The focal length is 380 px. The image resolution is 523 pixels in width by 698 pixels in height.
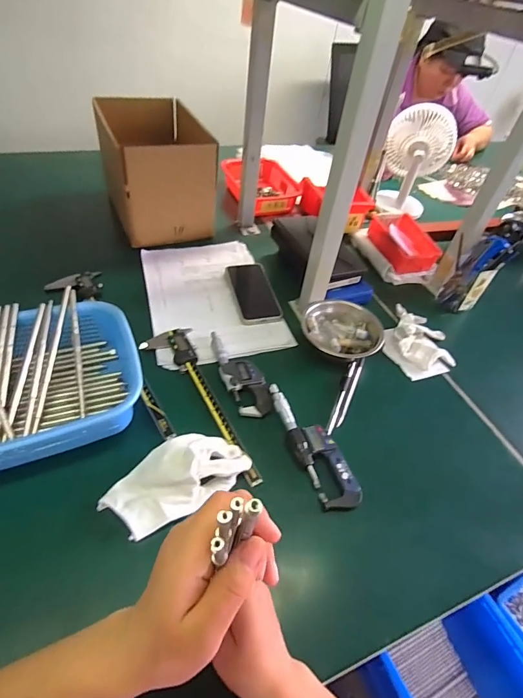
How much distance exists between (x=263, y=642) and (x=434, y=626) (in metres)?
0.74

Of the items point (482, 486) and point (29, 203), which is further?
point (29, 203)

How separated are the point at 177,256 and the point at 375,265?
397 millimetres

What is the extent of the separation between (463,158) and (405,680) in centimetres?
138.9

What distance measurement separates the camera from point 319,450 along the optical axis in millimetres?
483

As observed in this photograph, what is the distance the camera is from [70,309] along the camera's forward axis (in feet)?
1.74

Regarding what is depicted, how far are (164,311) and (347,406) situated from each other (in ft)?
1.10

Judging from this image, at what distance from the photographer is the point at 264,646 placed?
30.4 cm

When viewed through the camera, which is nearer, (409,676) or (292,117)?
(409,676)

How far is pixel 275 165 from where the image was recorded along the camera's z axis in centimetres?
96.7

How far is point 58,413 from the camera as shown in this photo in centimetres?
48.0

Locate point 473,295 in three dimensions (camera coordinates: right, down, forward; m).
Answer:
(0.384, -0.096, 0.692)

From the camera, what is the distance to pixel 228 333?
0.62 m

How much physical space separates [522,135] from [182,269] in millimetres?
575

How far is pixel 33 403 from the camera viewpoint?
46.4 centimetres

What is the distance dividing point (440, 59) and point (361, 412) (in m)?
1.17

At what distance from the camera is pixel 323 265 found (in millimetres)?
580

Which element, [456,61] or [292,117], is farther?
[292,117]

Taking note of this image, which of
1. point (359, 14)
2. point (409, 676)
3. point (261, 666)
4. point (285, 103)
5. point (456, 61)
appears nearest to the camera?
point (261, 666)

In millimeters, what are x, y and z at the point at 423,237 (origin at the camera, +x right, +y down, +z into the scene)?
(337, -232, 798)

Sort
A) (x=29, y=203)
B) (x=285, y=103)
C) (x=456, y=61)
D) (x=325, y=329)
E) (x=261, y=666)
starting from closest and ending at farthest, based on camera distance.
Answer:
1. (x=261, y=666)
2. (x=325, y=329)
3. (x=29, y=203)
4. (x=456, y=61)
5. (x=285, y=103)

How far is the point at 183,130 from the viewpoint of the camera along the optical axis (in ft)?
2.83

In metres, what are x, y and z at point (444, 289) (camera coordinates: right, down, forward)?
(0.346, -0.113, 0.723)
